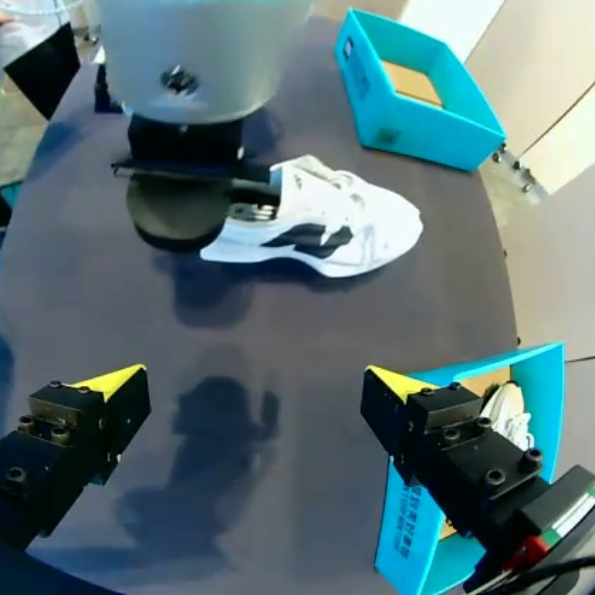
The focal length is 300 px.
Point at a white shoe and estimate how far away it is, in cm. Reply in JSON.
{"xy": [330, 227], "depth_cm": 30.4}
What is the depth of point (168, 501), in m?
0.301
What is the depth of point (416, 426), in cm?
7.0
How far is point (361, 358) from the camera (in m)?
0.393
